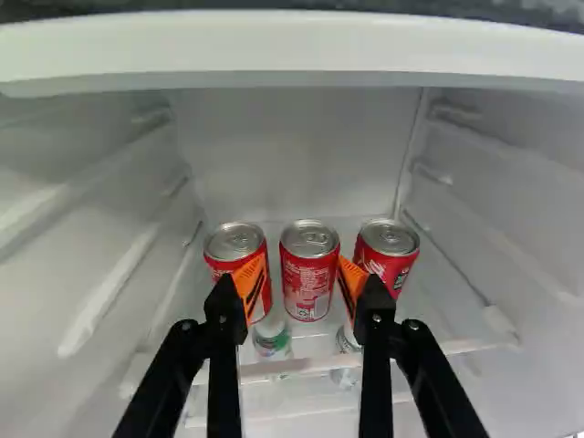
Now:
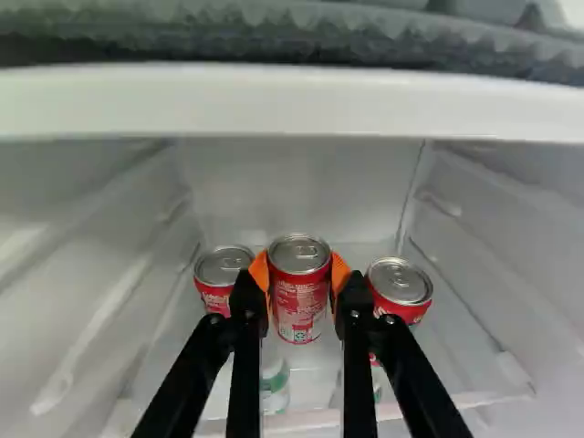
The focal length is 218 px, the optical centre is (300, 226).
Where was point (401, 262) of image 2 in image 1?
[393, 223]
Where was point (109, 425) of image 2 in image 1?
[128, 376]
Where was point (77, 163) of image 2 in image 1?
[83, 133]
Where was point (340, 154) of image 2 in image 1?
[335, 127]
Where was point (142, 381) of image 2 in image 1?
[156, 340]
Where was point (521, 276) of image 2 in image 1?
[506, 233]
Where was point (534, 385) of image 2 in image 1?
[518, 334]
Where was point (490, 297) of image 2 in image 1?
[478, 257]
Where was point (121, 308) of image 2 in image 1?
[133, 272]
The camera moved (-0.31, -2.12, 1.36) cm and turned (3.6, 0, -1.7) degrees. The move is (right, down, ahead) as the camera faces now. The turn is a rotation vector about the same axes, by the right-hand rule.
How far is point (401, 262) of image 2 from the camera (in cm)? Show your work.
In image 1: (393, 223)
Lens distortion: small
With the camera's turn undone = (393, 223) rotated by (-3.6, 0, 1.7) degrees = (393, 239)
Parallax in y = 239 − 262 = -23 px
Pixels from centre = 239 − 226 = 13 px
Depth = (focal length × move down − pixels from centre × move ahead) / parallax = (218 × (-2.12) − 13 × 1.36) / (-23) = (-462.16 − 17.68) / (-23) = -479.84 / (-23) = 20.9 cm
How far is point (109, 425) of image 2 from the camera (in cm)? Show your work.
In image 1: (128, 376)
Lens distortion: too large to triangulate
Depth ≈ 17.2 cm
